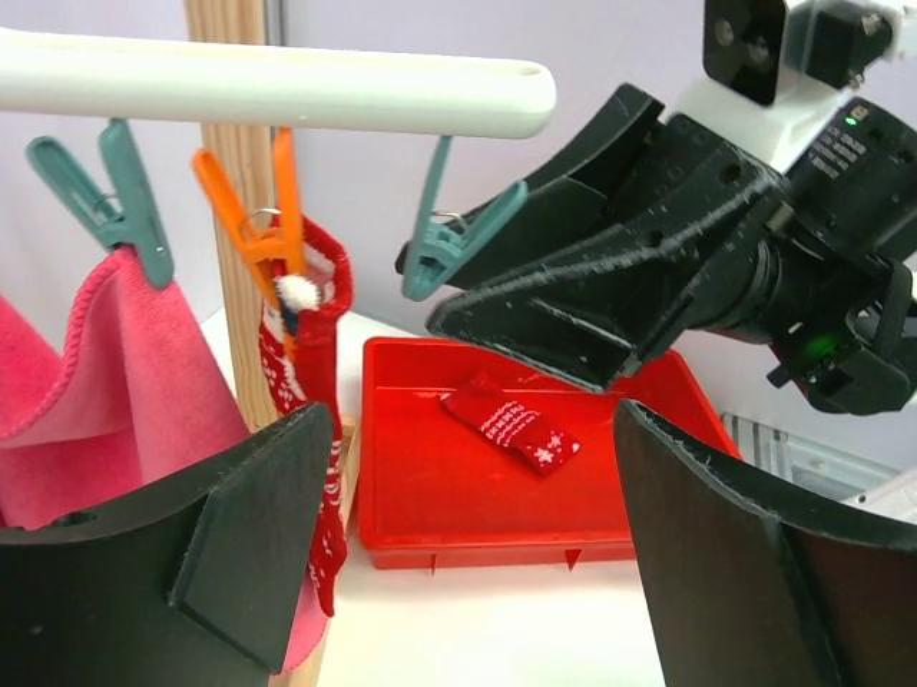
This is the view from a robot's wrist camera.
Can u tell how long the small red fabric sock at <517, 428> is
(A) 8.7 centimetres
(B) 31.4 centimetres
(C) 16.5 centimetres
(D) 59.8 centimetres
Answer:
C
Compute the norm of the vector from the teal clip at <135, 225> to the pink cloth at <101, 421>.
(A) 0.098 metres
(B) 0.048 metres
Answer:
A
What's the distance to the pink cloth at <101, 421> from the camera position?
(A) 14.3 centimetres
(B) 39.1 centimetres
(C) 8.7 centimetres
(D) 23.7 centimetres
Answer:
D
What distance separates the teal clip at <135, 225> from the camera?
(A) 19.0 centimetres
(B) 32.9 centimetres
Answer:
A
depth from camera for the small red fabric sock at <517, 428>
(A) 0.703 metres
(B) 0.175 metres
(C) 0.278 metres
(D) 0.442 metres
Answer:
A
